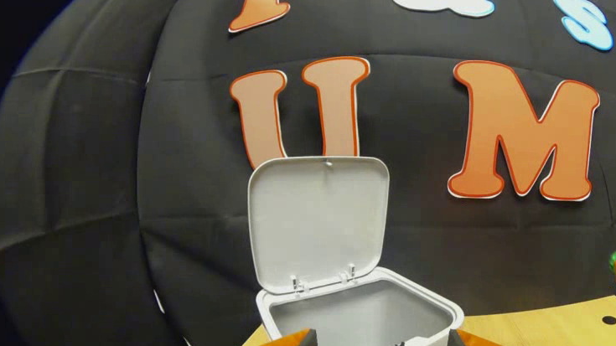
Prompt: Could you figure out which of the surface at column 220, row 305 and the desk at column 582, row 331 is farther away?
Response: The surface at column 220, row 305 sits farther back.

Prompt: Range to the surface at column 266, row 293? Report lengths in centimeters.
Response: Roughly 34.0 centimeters from the viewpoint.

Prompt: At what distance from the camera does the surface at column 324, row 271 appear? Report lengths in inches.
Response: Roughly 14.9 inches from the viewpoint.

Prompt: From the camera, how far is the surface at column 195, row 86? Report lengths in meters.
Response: The surface at column 195, row 86 sits about 0.647 meters away.

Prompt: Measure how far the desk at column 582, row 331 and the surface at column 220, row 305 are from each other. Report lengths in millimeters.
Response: Straight line: 999 millimeters.

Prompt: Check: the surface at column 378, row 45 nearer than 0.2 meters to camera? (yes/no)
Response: No

